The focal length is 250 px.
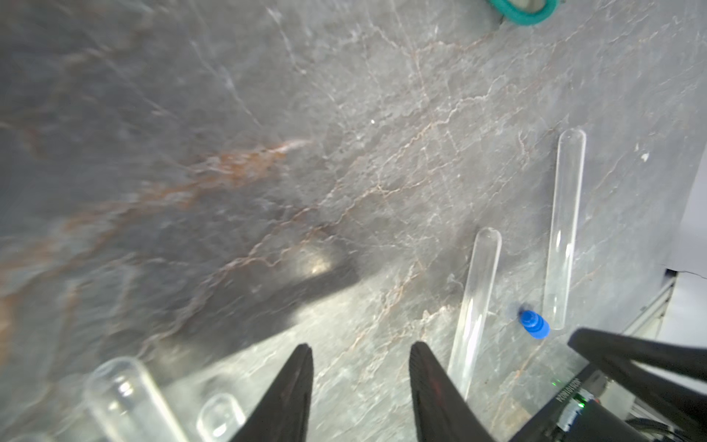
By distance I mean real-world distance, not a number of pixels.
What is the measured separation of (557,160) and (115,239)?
0.751ft

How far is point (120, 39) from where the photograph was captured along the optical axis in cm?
6.4

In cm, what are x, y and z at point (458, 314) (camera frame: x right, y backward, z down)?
(6.5, -15.8, 5.7)

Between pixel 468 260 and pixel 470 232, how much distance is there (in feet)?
0.056

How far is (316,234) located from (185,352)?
6.1 cm

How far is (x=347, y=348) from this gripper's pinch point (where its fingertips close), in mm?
30

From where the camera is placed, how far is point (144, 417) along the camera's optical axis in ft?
0.289

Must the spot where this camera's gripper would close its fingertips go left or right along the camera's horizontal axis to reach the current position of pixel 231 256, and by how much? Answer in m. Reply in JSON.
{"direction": "left", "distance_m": 0.045}

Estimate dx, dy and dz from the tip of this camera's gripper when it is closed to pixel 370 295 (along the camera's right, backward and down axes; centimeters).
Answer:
(0.7, -2.7, -1.5)

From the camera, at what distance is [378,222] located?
0.372 ft

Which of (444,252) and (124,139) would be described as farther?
(444,252)

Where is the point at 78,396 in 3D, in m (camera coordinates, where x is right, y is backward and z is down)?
(-0.088, -0.078, 0.053)

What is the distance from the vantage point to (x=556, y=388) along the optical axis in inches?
10.85

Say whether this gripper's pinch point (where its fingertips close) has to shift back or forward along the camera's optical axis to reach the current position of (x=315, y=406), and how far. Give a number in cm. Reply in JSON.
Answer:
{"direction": "forward", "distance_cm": 2.8}

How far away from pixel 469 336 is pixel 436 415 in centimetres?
12.1

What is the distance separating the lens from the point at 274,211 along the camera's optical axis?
92mm

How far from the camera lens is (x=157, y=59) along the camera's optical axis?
0.223 feet

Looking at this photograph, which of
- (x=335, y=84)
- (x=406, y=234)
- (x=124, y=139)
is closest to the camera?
(x=124, y=139)

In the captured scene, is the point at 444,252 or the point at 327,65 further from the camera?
the point at 444,252

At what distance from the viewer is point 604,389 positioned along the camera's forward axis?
1.146ft

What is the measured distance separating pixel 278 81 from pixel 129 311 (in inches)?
3.33

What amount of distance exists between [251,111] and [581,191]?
23.8 cm

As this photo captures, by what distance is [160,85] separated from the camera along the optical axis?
70 millimetres

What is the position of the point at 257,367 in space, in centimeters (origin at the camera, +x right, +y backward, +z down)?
(-4.1, -10.4, 5.8)

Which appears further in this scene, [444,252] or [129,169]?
[444,252]

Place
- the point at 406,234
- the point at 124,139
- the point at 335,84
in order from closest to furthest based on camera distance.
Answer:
the point at 124,139 < the point at 335,84 < the point at 406,234

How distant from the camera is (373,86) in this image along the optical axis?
9.7cm
